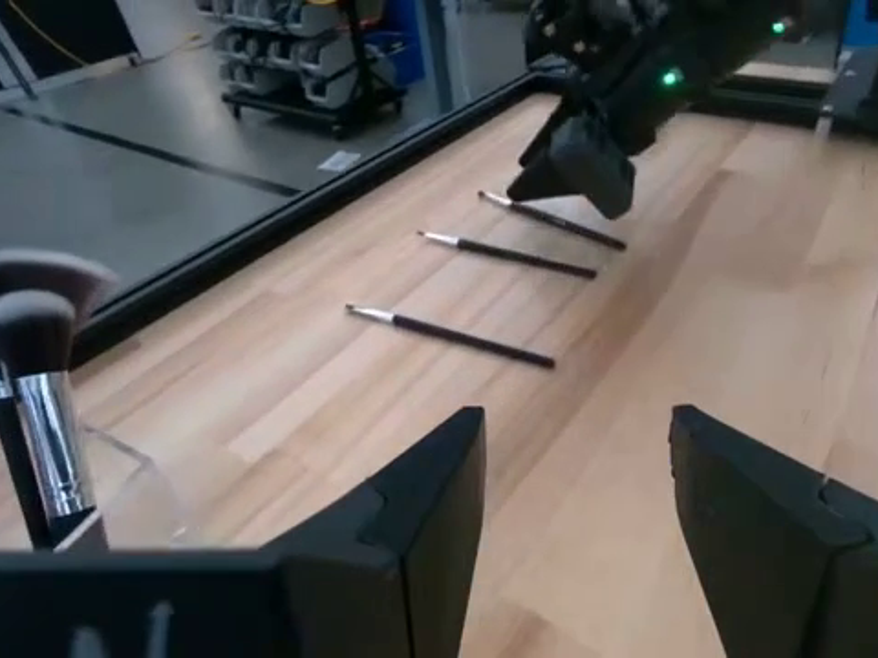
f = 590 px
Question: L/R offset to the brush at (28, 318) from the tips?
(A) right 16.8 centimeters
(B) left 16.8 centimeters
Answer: B

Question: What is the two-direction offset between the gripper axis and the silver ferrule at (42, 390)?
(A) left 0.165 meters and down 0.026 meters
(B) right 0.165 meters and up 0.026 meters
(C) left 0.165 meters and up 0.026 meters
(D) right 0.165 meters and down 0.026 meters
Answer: A

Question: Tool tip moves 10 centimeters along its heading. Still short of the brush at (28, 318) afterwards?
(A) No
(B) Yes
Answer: A

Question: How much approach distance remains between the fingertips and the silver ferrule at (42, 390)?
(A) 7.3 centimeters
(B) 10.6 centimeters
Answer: A

